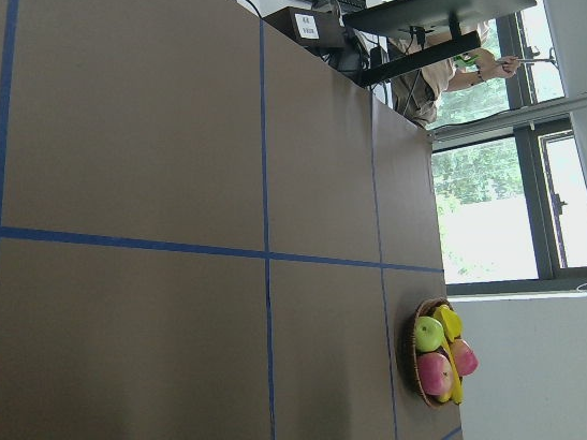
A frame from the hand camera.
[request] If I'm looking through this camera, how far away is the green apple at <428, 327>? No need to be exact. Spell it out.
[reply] One hundred nine centimetres
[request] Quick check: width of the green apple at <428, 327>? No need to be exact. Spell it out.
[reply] Six centimetres
